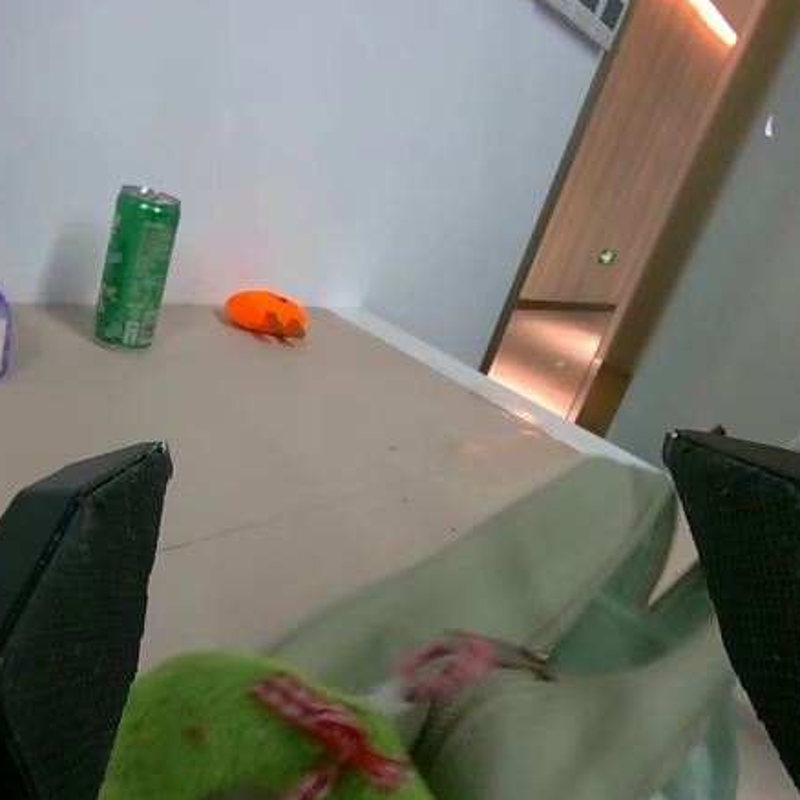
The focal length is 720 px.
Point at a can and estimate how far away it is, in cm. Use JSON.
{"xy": [147, 214], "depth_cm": 60.6}
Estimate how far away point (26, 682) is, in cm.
6.2
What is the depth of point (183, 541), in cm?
42.4
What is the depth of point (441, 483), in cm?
60.7
